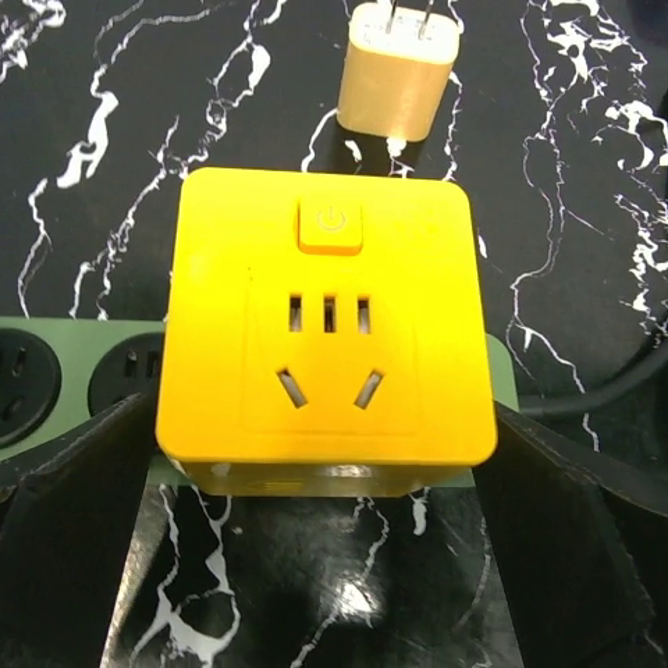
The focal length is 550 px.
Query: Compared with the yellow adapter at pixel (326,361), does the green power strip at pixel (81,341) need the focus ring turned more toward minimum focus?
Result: no
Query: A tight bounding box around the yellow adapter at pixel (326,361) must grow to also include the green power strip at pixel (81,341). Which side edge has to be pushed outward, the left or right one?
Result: left
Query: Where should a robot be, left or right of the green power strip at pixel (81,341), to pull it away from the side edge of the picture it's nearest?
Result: right
